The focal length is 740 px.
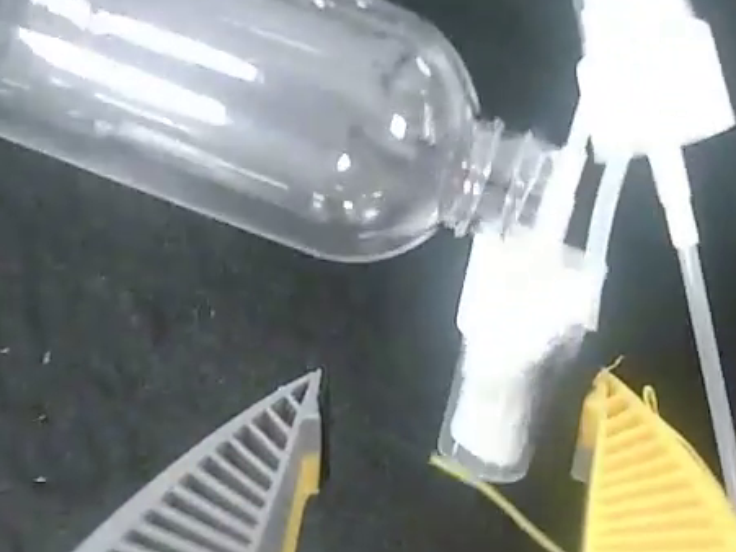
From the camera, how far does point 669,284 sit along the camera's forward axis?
0.465 feet

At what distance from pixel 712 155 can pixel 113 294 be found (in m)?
0.13

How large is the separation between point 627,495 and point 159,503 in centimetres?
6.2

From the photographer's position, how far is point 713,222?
0.14m

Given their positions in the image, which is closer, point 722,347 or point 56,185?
point 722,347

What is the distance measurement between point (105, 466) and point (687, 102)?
0.465 feet

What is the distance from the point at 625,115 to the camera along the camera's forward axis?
131mm

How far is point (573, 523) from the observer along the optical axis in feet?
0.48

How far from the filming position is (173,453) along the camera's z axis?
0.16 meters

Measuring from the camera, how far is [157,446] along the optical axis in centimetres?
16.5

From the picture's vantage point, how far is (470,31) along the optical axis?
0.15 meters

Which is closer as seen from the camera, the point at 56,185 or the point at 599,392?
the point at 599,392

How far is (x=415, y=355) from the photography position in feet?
0.50

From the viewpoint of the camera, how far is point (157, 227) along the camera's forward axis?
164 mm

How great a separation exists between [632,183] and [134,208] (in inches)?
4.12

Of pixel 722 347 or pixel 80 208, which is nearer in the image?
pixel 722 347

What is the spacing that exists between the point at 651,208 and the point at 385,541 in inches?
3.42

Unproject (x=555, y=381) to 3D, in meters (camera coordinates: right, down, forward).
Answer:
(0.037, 0.021, 0.145)

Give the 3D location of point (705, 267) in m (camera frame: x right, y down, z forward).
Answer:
(0.065, -0.002, 0.140)

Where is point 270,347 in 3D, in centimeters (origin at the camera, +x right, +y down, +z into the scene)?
(-2.1, 1.5, 15.9)
